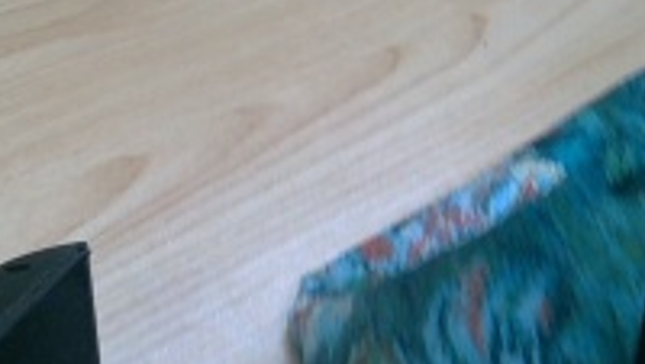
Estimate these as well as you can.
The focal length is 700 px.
Input: What depth does the camera see the spot at (233, 297) at (millimetres)? A rough figure will do.
Output: 159 mm
Input: Next, the distance between the spot at (475, 275) and the spot at (469, 162). (Unit: millimetres) A rough figure will do.
Output: 42 mm
Input: Okay, the spot at (469, 162) versus the spot at (504, 4): which one's closer to the camera?
Output: the spot at (469, 162)
Input: How much distance separates the camera from the spot at (385, 4) (millimetres)? A rough figure will do.
Output: 228 mm
